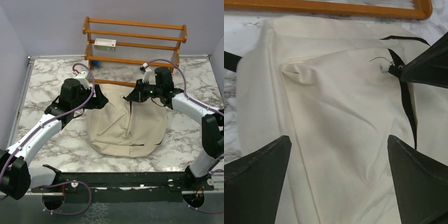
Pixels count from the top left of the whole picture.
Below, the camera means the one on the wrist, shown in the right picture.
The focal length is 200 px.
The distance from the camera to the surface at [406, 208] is 10 cm.
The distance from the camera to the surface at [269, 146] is 12 cm.
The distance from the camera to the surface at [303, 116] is 25 cm.
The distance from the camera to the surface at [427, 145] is 37 cm.
